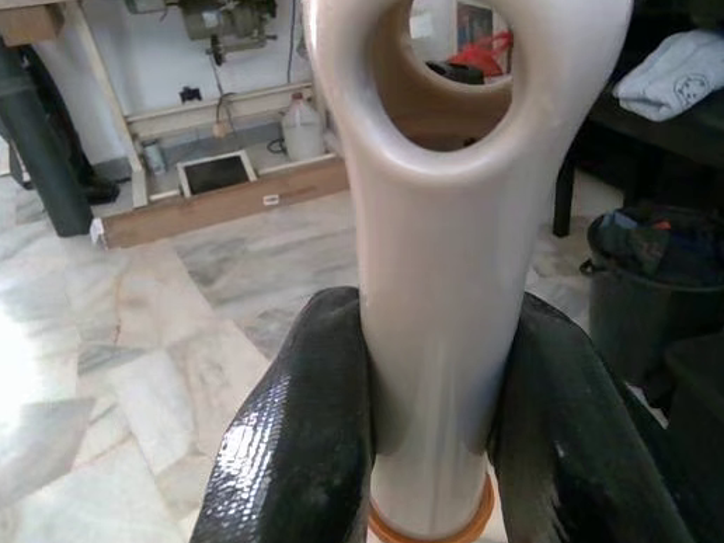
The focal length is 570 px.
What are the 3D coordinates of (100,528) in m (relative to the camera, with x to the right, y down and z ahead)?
(-0.433, 0.425, 0.964)

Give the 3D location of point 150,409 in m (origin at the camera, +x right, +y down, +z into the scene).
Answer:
(-0.427, 0.278, 1.177)

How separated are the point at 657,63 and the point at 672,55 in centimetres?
2.9

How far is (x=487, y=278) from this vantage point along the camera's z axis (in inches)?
2.55

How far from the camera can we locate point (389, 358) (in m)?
0.074

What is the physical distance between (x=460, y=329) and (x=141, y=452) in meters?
1.151

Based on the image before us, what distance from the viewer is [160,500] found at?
3.262 feet

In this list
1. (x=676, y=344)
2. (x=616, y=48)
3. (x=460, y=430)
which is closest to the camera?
(x=616, y=48)

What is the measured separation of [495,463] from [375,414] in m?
0.022

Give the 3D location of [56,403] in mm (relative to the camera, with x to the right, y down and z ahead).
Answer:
(-637, 275, 1219)

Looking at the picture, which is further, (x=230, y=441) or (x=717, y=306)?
(x=717, y=306)

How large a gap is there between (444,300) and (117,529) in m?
1.070

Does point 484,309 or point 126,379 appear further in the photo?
point 126,379

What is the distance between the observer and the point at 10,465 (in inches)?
43.14

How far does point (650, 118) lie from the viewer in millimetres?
1065

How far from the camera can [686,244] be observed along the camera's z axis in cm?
97.9

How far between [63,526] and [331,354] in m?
1.109

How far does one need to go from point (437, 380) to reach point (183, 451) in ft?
3.632

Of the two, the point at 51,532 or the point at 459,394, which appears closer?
the point at 459,394

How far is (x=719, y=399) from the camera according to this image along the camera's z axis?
30.36 inches

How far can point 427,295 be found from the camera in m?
0.066

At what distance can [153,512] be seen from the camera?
97.5cm

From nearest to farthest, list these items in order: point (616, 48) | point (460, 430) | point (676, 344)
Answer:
point (616, 48), point (460, 430), point (676, 344)
